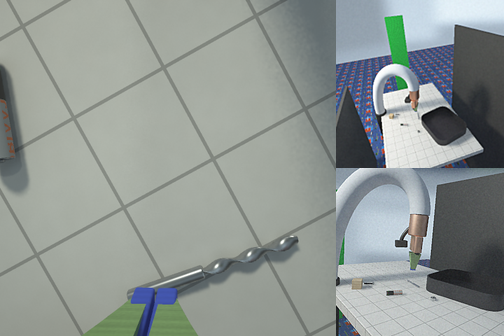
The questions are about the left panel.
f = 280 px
Depth estimate for the spot at [182, 64], please. -> 14 cm.
Taking depth into account, what's the distance between the spot at [197, 197] and the spot at [130, 15]? -> 10 cm.
i need the depth for the spot at [197, 197] -> 14 cm.
